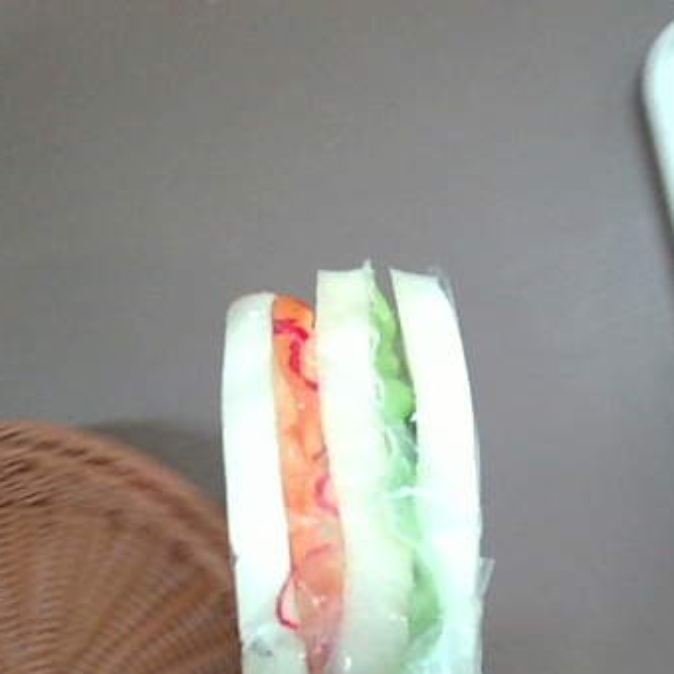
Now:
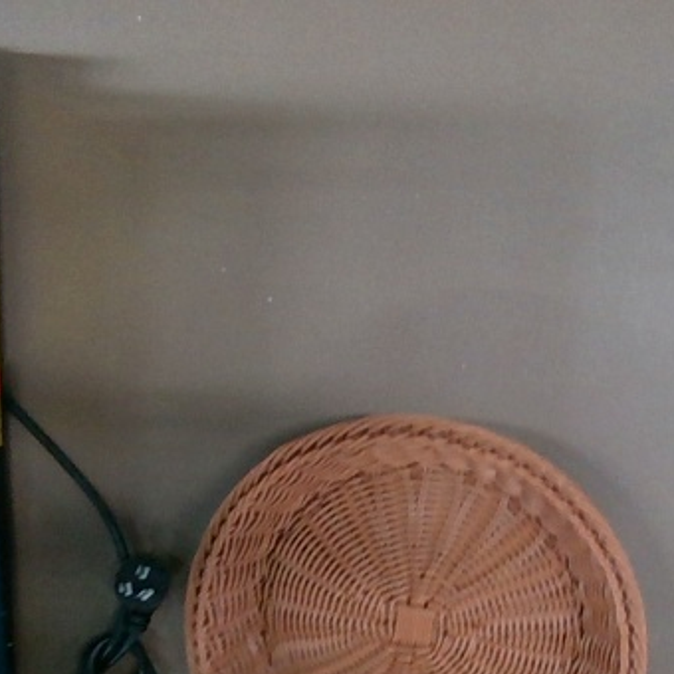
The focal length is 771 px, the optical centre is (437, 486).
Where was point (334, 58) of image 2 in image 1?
out of view
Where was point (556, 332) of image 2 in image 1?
[87, 289]
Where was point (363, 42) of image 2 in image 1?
out of view
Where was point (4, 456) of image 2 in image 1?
out of view
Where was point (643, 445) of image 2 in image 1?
hidden
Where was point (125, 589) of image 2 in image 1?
out of view
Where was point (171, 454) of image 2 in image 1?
out of view
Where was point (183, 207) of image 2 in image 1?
out of view
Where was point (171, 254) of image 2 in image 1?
out of view
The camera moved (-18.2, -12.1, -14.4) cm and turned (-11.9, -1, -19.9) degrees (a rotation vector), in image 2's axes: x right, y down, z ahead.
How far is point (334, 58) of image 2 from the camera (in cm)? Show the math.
Same point in image 1: out of view, so can't triangulate
Depth by eye ≈ 46.5 cm
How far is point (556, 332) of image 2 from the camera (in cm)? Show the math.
Same point in image 1: (87, 289)
Lens distortion: small
Corrected for the turn = (87, 289) rotated by (11.9, 1, 19.9) degrees = (195, -8)
Shift in x = 195 - 556 = -361 px
Pixels from centre = 195 - 437 = -242 px
Depth = (focal length × move right - pixels from centre × move ahead) / shift = (771 × (-18.2) - (-242) × (-14.4)) / (-361) = (-14032.2 - 3484.8) / (-361) = -17517 / (-361) = 48.5 cm
